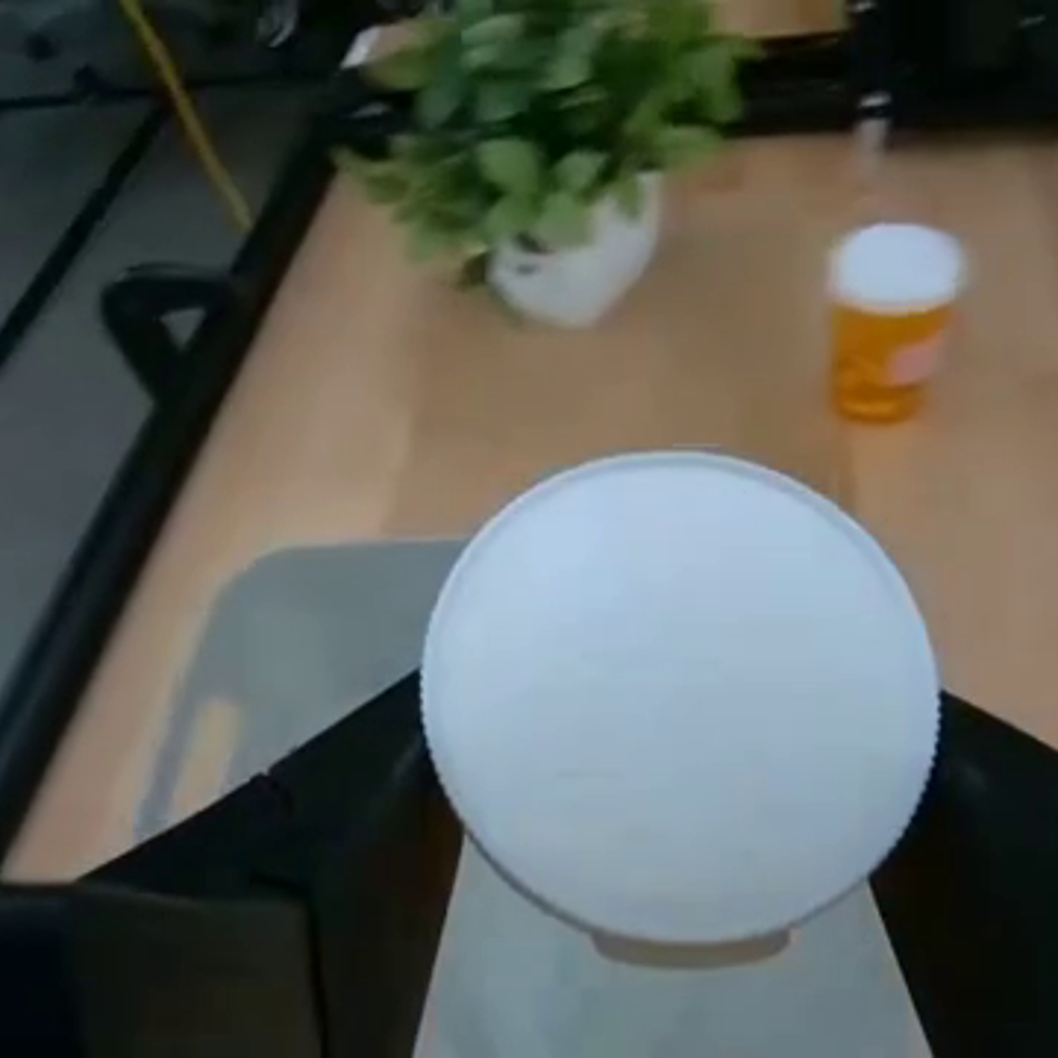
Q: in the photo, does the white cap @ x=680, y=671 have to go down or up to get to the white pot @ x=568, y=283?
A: up
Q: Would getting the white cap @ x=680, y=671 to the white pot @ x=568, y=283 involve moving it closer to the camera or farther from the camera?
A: farther
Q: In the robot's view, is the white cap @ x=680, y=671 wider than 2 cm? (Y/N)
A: Y
